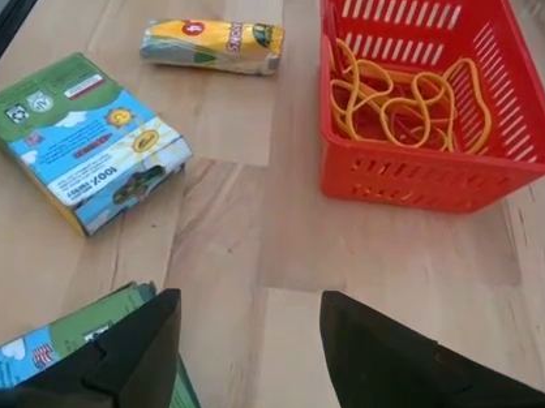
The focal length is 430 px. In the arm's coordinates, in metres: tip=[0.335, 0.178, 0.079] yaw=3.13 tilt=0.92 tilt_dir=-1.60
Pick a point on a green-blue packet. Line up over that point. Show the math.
Green-blue packet: pixel (8, 365)
Spot straight below the gripper: (237, 388)
Error right in the image ≈ -0.090 m
Error up in the image ≈ 0.002 m
Image right, in the arm's axes = (cos(yaw), sin(yaw)) = (cos(3.13), sin(3.13)) = (-1.000, 0.012)
Image up, in the arm's axes = (-sin(yaw), cos(yaw)) = (-0.012, -1.000)
Move = error right × image right + error up × image up = -0.090 × (-1.000, 0.012) + 0.002 × (-0.012, -1.000) = (0.090, -0.003) m
Target = tip + move = (0.335, 0.178) + (0.090, -0.003) = (0.425, 0.175) m
Length of the move = √(0.090² + (-0.003)²) = 0.090 m
Lined up before moving (within 0.02 m)? 0.090 ≥ 0.02, so no
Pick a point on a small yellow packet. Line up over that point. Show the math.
Small yellow packet: pixel (213, 43)
Spot straight below the gripper: (237, 388)
Error right in the image ≈ -0.012 m
Error up in the image ≈ 0.212 m
Image right, in the arm's axes = (cos(yaw), sin(yaw)) = (cos(3.13), sin(3.13)) = (-1.000, 0.012)
Image up, in the arm's axes = (-sin(yaw), cos(yaw)) = (-0.012, -1.000)
Move = error right × image right + error up × image up = -0.012 × (-1.000, 0.012) + 0.212 × (-0.012, -1.000) = (0.009, -0.212) m
Target = tip + move = (0.335, 0.178) + (0.009, -0.212) = (0.344, -0.034) m
Length of the move = √(0.009² + (-0.212)²) = 0.212 m
Lined up before moving (within 0.02 m)? 0.212 ≥ 0.02, so no
